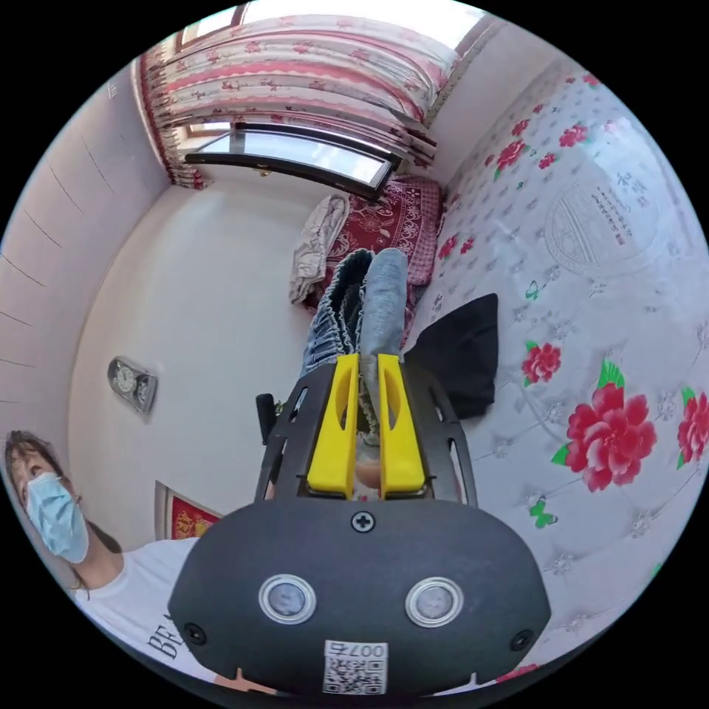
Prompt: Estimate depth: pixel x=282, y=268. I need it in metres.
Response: Roughly 1.246 m.

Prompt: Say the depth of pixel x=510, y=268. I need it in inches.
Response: Roughly 15.9 in.

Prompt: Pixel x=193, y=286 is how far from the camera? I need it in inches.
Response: Roughly 43.1 in.

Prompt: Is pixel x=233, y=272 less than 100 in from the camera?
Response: Yes.

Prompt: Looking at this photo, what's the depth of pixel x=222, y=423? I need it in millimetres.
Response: Roughly 1054 mm.

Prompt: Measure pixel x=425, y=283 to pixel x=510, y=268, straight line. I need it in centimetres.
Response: Roughly 48.9 cm.

